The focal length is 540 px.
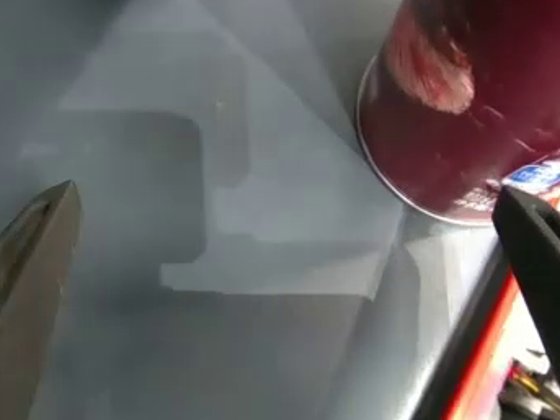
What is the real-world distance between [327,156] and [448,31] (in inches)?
2.56

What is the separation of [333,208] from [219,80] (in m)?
0.054

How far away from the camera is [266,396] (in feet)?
0.473

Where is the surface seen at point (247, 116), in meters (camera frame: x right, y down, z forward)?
(-0.010, -0.028, 0.165)

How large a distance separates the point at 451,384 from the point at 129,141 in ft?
0.385

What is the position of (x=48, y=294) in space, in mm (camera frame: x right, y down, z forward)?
(-46, 17, 102)

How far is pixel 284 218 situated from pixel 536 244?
0.068 meters

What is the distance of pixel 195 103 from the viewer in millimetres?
166

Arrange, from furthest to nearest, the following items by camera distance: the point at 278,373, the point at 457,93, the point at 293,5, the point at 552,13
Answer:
the point at 293,5 > the point at 278,373 > the point at 457,93 > the point at 552,13

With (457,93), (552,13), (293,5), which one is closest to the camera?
(552,13)

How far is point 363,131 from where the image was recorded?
0.161 m

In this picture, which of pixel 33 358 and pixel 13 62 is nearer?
pixel 33 358

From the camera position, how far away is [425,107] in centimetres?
12.2

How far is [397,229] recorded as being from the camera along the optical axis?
0.518 ft

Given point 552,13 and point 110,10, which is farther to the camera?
point 110,10

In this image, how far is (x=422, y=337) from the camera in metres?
0.152

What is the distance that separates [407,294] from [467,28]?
8.0cm

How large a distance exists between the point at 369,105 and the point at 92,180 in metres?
0.084

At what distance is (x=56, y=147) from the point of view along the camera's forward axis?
0.161 m

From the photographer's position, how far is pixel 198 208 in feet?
0.517

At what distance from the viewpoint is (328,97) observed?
6.60 inches

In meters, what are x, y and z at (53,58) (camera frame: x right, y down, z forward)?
(-0.073, -0.048, 0.168)

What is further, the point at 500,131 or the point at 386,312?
the point at 386,312
